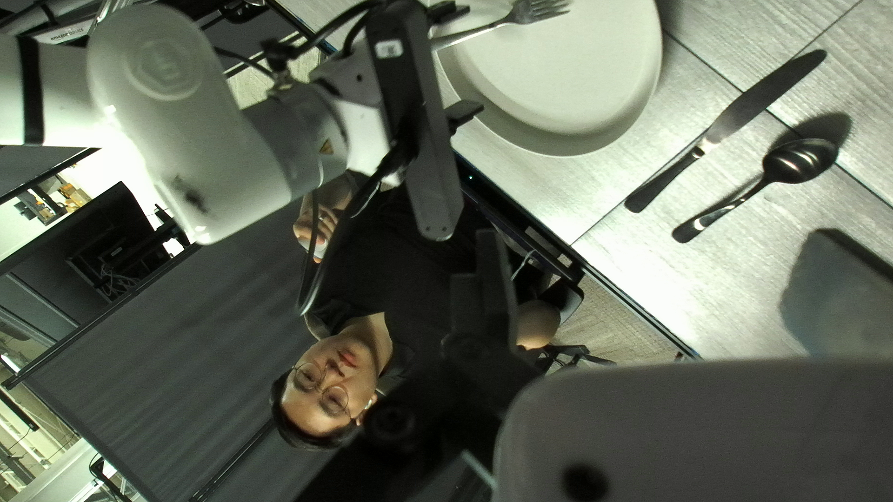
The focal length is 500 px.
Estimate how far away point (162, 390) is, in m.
1.062
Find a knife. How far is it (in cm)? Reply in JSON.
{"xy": [783, 79], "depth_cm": 38.9}
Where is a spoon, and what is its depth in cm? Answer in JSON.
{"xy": [798, 161], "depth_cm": 40.7}
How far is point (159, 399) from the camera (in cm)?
105.6
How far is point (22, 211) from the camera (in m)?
2.798
